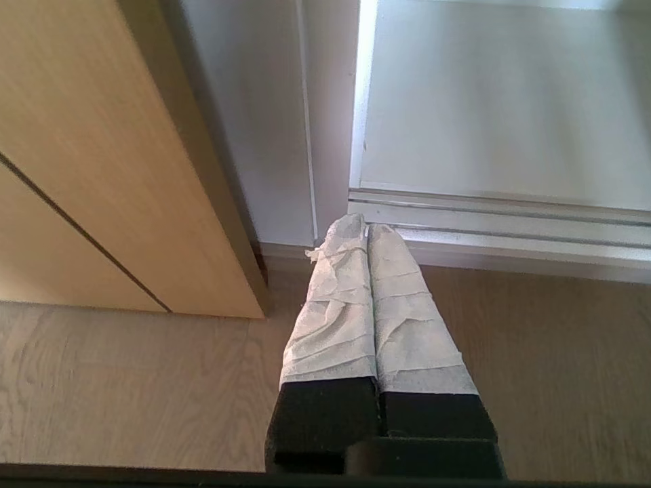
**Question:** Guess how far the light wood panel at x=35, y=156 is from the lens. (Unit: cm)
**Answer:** Somewhere near 35.2 cm.

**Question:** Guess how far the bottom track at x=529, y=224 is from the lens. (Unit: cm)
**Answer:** Somewhere near 76.1 cm.

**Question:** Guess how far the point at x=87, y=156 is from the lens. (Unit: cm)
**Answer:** Somewhere near 34.9 cm.

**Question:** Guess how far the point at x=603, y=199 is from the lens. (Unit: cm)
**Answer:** Somewhere near 77.9 cm.

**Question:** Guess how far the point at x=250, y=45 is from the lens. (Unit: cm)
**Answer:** Somewhere near 38.6 cm.

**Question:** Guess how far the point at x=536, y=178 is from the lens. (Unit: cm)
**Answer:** Somewhere near 79.7 cm.

